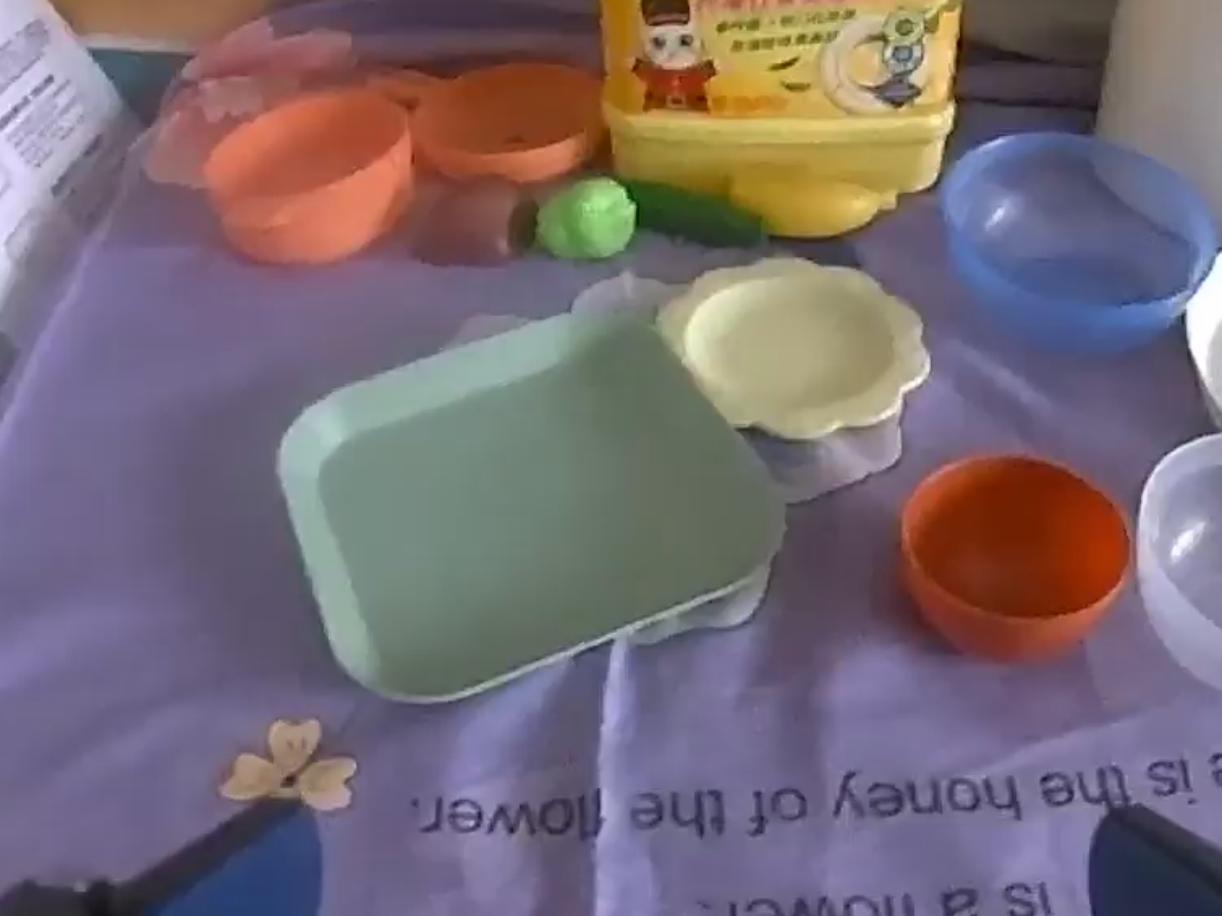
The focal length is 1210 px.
### Would shoving the blue bowl at x=1078, y=243 leftward bring it closer to the middle of the picture?
yes

### Would turning the camera left reduce the error in centring the blue bowl at x=1078, y=243?
no

